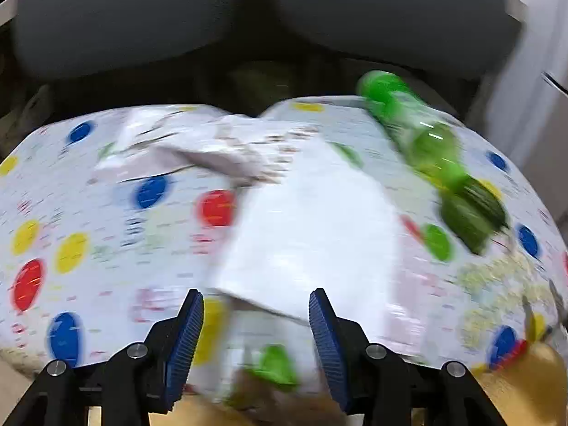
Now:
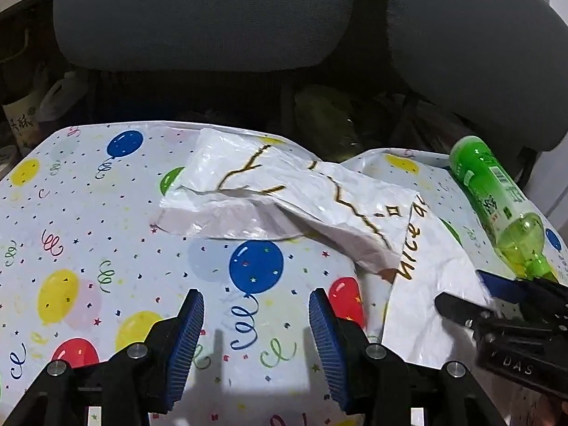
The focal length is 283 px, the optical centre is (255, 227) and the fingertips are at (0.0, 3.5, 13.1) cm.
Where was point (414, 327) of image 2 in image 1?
[272, 222]
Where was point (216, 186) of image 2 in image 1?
[129, 144]
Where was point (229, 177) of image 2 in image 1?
[139, 136]
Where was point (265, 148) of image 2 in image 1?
[176, 113]
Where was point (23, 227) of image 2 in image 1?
[6, 201]
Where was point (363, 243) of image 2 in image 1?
[233, 162]
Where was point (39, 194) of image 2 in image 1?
[17, 178]
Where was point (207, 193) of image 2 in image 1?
[126, 151]
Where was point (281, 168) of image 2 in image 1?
[182, 123]
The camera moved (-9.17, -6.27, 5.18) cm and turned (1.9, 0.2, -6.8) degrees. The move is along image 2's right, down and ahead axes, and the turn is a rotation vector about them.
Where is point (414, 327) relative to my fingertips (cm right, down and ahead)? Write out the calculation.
Match in image 1: (272, 222)
Lens distortion: too large to triangulate
Depth by eye: about 16.1 cm
Right of the camera: about 10.8 cm
Down from the camera: about 6.8 cm
Offset = (right, down, depth) - fingertips = (10.8, 6.8, 16.1) - (0.0, 3.5, 13.1) = (10.8, 3.3, 3.0) cm
If I closed now, would that point be between the fingertips? no
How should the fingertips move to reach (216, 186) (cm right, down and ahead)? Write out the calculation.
Match in image 1: (129, 144)
Lens distortion: too large to triangulate
Depth by eye: about 22.9 cm
Right of the camera = (x - centre x) * depth / focal length = (216 - 255) * 22.9 / 283 = -3.2 cm
Down from the camera = (y - centre y) * depth / focal length = (186 - 227) * 22.9 / 283 = -3.3 cm
Offset = (right, down, depth) - fingertips = (-3.2, -3.3, 22.9) - (0.0, 3.5, 13.1) = (-3.2, -6.8, 9.8) cm
If I closed now, would that point be between the fingertips? no
